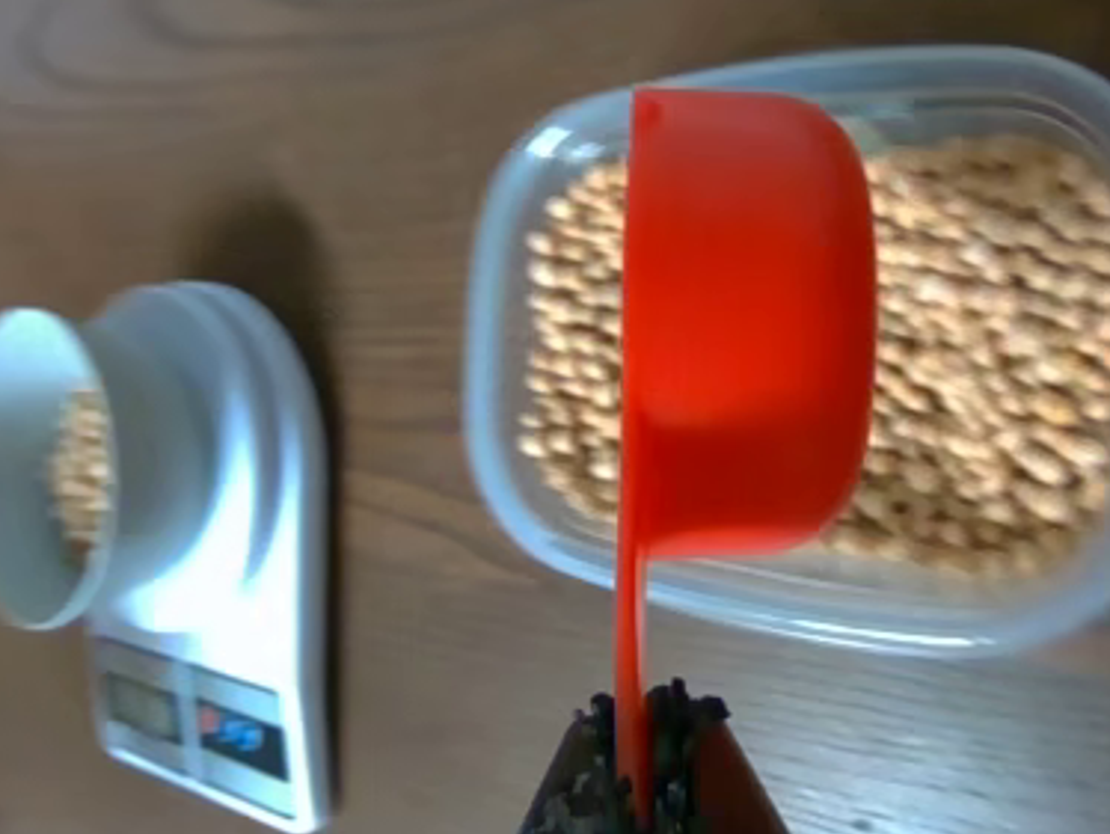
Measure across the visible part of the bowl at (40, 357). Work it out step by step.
Real span ≈ 10.1 cm
Edge pixels: (78, 327), (78, 615)
Apparent span = 615 - 327 = 288 px
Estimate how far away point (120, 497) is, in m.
0.33
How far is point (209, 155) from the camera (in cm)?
42.7
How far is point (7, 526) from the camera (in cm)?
39.1
